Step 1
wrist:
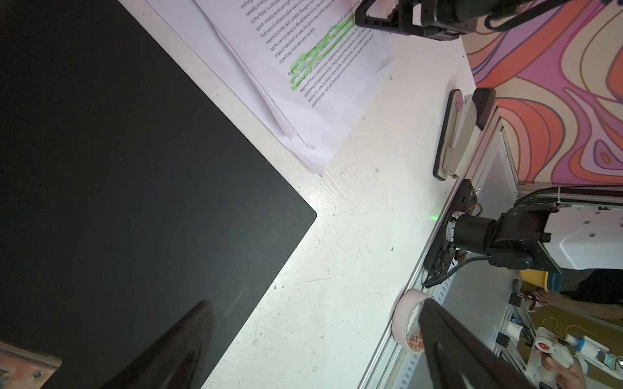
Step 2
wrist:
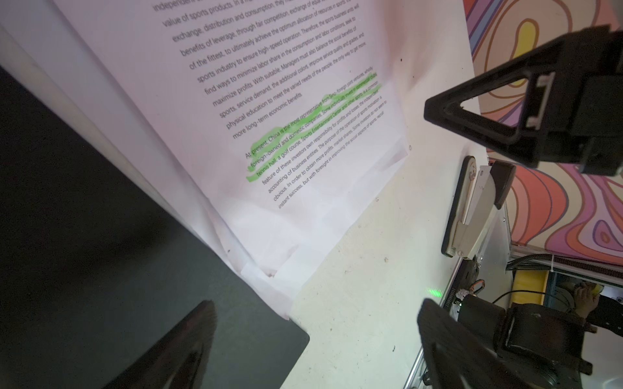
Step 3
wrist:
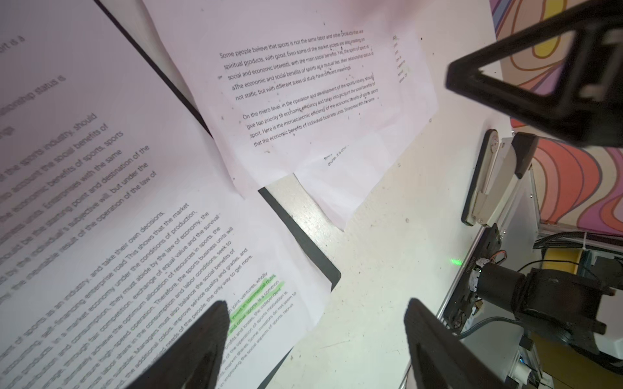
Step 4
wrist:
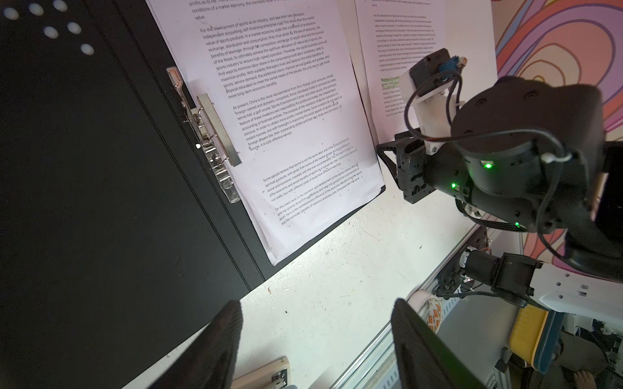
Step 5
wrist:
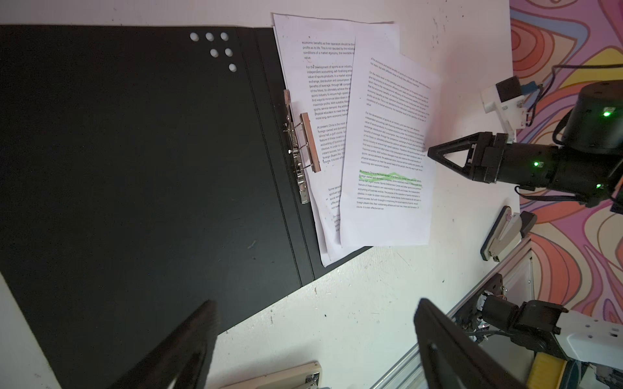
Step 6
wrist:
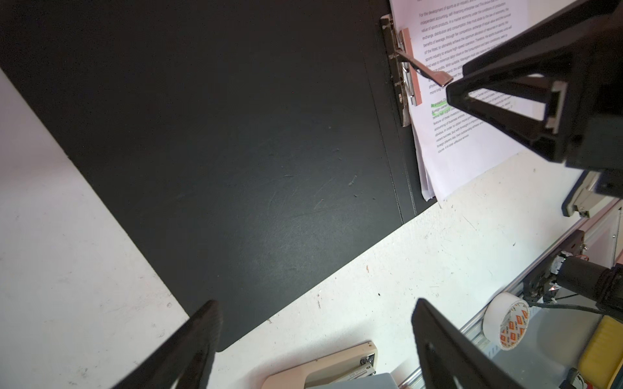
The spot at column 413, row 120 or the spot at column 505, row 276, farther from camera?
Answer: the spot at column 505, row 276
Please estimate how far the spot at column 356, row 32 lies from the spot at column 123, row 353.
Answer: 32.3 cm
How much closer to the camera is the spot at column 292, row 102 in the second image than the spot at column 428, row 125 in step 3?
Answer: 12.5 cm
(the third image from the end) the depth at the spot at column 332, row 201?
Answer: 31.8 cm
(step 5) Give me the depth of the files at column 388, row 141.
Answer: 36.2 cm
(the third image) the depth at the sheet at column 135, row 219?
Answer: 13.2 cm
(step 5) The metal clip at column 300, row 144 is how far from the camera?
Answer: 28.4 cm
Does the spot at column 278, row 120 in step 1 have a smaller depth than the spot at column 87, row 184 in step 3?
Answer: nope
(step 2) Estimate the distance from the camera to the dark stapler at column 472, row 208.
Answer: 33.2 cm
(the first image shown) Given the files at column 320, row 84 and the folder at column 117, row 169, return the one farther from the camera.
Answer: the files
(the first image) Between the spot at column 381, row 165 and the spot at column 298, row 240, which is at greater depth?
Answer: the spot at column 381, row 165
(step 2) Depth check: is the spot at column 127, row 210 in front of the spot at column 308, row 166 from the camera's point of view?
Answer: yep
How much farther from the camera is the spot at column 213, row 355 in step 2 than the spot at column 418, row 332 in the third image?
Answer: 5.4 cm
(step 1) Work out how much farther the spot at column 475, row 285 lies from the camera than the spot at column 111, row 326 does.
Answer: 35.6 cm
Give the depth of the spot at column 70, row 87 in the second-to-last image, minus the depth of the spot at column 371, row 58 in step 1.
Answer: -10.0 cm
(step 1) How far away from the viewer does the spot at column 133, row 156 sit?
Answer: 16.3 cm
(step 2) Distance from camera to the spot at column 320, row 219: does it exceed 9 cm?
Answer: yep
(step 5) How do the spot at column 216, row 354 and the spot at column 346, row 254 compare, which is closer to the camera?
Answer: the spot at column 216, row 354
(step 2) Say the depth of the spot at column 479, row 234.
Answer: 31.2 cm
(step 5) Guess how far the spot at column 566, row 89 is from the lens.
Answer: 52.6 cm
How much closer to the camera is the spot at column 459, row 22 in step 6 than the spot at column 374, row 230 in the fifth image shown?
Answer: 11.6 cm
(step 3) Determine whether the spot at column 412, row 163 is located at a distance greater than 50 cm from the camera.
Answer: nope
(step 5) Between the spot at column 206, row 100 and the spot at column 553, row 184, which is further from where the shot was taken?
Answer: the spot at column 553, row 184
